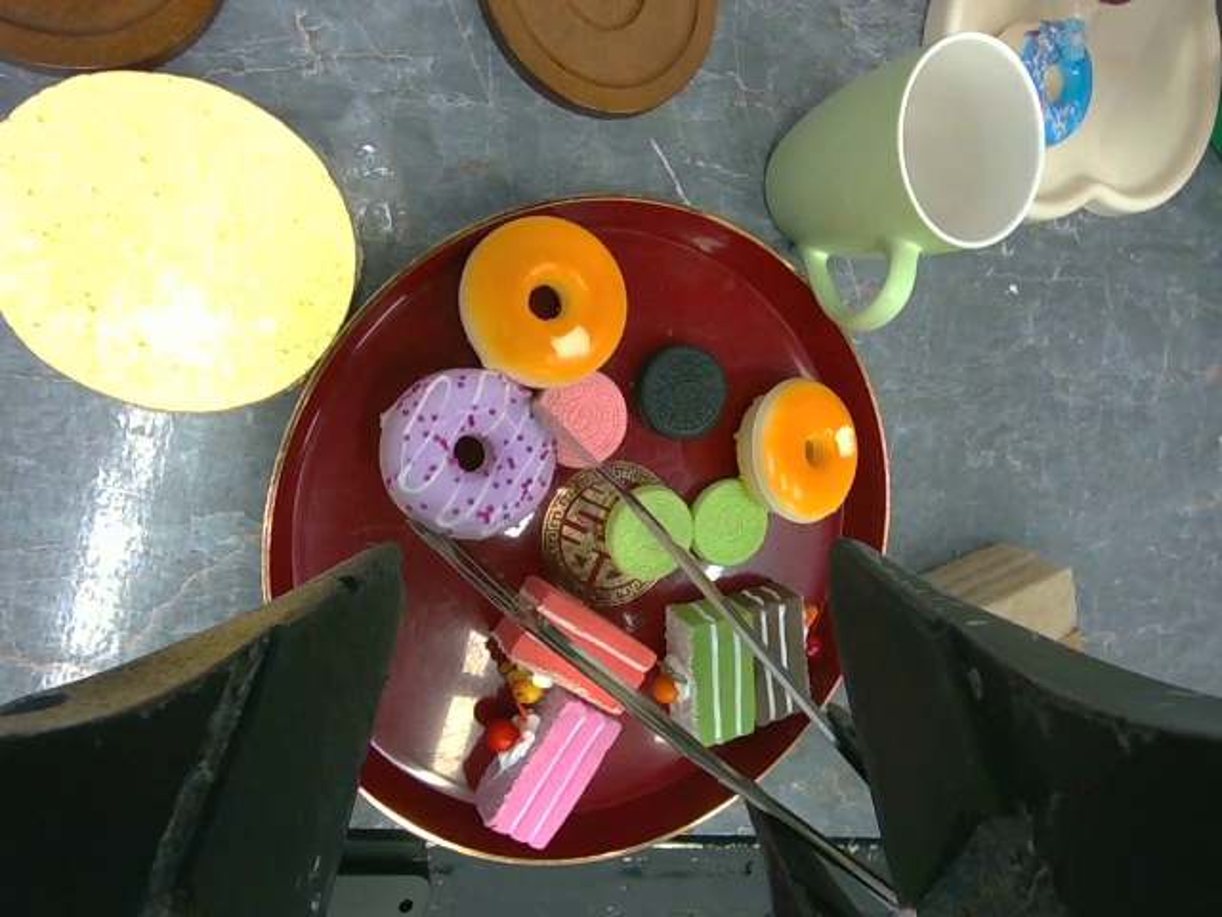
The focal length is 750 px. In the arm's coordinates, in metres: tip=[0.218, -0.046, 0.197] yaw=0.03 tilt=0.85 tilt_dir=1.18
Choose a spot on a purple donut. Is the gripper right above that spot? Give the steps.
Purple donut: pixel (468, 457)
Going straight down, the gripper lands at: (448, 472)
Error right in the image ~ 0.011 m
Error up in the image ~ 0.004 m
Image right, in the arm's axes = (cos(yaw), sin(yaw)) = (cos(0.03), sin(0.03)) = (1.000, 0.030)
Image up, in the arm's axes = (-sin(yaw), cos(yaw)) = (-0.030, 1.000)
Move = error right * image right + error up * image up = 0.011 * (1.000, 0.030) + 0.004 * (-0.030, 1.000) = (0.011, 0.004) m
New position = tip + move = (0.218, -0.046) + (0.011, 0.004) = (0.229, -0.042) m
Length of the move = sqrt(0.011**2 + 0.004**2) = 0.012 m
Lined up (within 0.02 m)? 0.012 < 0.02, so yes
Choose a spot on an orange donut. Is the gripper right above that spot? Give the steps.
Orange donut: pixel (545, 344)
Going straight down, the gripper lands at: (448, 472)
Error right in the image ~ 0.038 m
Error up in the image ~ 0.049 m
Image right, in the arm's axes = (cos(yaw), sin(yaw)) = (cos(0.03), sin(0.03)) = (1.000, 0.030)
Image up, in the arm's axes = (-sin(yaw), cos(yaw)) = (-0.030, 1.000)
Move = error right * image right + error up * image up = 0.038 * (1.000, 0.030) + 0.049 * (-0.030, 1.000) = (0.037, 0.050) m
New position = tip + move = (0.218, -0.046) + (0.037, 0.050) = (0.255, 0.004) m
Length of the move = sqrt(0.037**2 + 0.050**2) = 0.062 m
Lined up (within 0.02 m)? 0.062 >= 0.02, so no
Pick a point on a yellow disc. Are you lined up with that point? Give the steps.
Yellow disc: pixel (180, 243)
Going straight down, the gripper lands at: (448, 472)
Error right in the image ~ -0.085 m
Error up in the image ~ 0.080 m
Image right, in the arm's axes = (cos(yaw), sin(yaw)) = (cos(0.03), sin(0.03)) = (1.000, 0.030)
Image up, in the arm's axes = (-sin(yaw), cos(yaw)) = (-0.030, 1.000)
Move = error right * image right + error up * image up = -0.085 * (1.000, 0.030) + 0.080 * (-0.030, 1.000) = (-0.087, 0.077) m
New position = tip + move = (0.218, -0.046) + (-0.087, 0.077) = (0.131, 0.031) m
Length of the move = sqrt((-0.087)**2 + 0.077**2) = 0.116 m
Lined up (within 0.02 m)? 0.116 >= 0.02, so no
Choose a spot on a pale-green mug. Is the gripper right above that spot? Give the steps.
Pale-green mug: pixel (930, 163)
Going straight down, the gripper lands at: (448, 472)
Error right in the image ~ 0.219 m
Error up in the image ~ 0.133 m
Image right, in the arm's axes = (cos(yaw), sin(yaw)) = (cos(0.03), sin(0.03)) = (1.000, 0.030)
Image up, in the arm's axes = (-sin(yaw), cos(yaw)) = (-0.030, 1.000)
Move = error right * image right + error up * image up = 0.219 * (1.000, 0.030) + 0.133 * (-0.030, 1.000) = (0.215, 0.140) m
New position = tip + move = (0.218, -0.046) + (0.215, 0.140) = (0.433, 0.094) m
Length of the move = sqrt(0.215**2 + 0.140**2) = 0.257 m
Lined up (within 0.02 m)? 0.257 >= 0.02, so no
